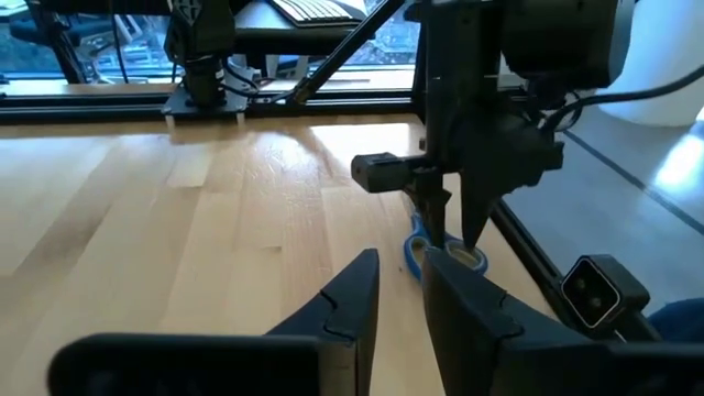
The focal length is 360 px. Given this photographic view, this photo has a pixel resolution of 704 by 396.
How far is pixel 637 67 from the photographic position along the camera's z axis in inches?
99.30

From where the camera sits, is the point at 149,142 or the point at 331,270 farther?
the point at 149,142

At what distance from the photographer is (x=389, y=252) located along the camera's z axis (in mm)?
363

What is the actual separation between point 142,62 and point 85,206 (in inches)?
101.31

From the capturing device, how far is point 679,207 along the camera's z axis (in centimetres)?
189.1

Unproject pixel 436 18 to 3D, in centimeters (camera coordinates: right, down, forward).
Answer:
(6.1, -13.9, 26.8)

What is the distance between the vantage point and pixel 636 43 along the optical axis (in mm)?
2483

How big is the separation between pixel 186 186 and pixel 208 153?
0.267ft

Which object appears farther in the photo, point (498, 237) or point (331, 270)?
point (498, 237)

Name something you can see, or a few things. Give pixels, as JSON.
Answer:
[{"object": "scissors", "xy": [418, 248]}]

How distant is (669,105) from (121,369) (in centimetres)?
347.2

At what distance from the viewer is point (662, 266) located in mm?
1532

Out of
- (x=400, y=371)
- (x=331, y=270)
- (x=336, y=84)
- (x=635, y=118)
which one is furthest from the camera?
(x=635, y=118)

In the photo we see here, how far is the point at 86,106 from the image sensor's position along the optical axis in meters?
0.568

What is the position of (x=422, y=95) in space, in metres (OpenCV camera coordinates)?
(0.117, -0.184, 0.613)

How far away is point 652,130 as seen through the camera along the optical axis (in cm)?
266.9

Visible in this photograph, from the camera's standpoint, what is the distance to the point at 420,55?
23.01 inches

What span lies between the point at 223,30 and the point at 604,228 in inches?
74.86
